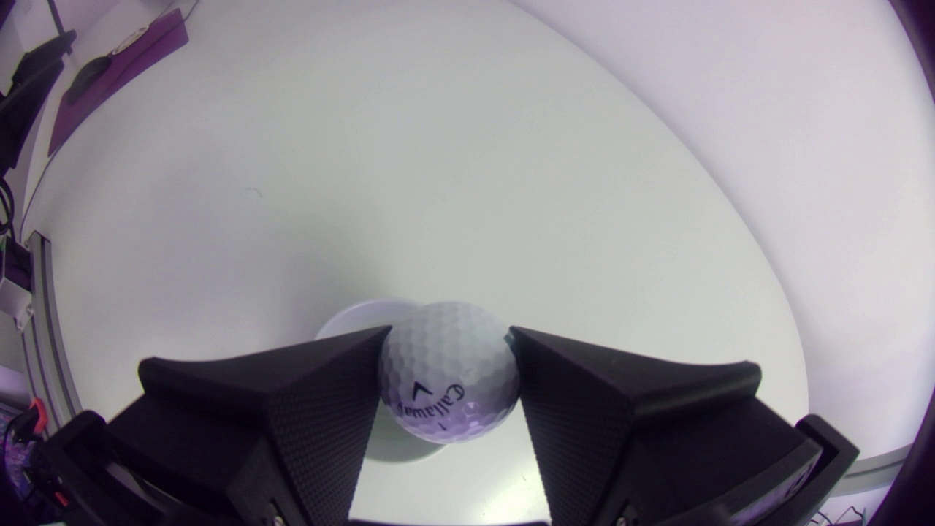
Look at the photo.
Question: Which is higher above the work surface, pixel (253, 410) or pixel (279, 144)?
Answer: Pixel (253, 410)

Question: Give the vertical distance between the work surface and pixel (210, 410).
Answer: 19.5 centimeters

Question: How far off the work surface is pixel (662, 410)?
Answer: 21.1 centimeters

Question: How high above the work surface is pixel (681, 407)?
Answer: 21.3 centimeters

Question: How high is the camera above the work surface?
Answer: 25.9 centimeters

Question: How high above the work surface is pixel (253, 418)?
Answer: 19.7 centimeters

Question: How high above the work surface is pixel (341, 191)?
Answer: 0.0 centimeters

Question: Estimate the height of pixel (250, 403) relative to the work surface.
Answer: 19.8 centimeters

